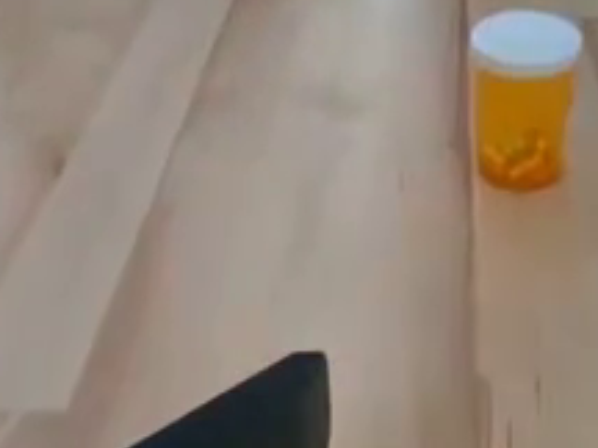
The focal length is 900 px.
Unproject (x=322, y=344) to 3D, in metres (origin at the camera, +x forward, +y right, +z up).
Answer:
(0.331, 0.010, -0.044)

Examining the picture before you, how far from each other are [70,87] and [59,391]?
0.672ft

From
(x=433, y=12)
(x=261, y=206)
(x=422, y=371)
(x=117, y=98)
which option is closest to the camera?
(x=422, y=371)

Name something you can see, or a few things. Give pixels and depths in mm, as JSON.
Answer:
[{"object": "orange bottle", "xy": [527, 100], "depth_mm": 350}]

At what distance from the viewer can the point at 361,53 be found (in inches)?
19.13

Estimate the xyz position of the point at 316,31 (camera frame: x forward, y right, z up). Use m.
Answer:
(0.509, 0.012, 0.107)

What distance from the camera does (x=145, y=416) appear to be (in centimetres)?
31.7

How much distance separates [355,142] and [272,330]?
0.12m

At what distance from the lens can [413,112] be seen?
439 millimetres

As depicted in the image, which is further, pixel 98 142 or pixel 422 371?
pixel 98 142

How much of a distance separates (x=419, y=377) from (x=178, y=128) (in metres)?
0.20

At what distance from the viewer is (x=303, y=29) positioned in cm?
51.3

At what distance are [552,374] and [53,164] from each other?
250 millimetres

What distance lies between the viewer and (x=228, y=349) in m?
0.34

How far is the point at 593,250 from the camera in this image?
34.9 centimetres

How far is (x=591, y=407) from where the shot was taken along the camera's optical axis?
0.29 meters

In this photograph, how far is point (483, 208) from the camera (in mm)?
377

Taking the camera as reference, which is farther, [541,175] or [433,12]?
[433,12]
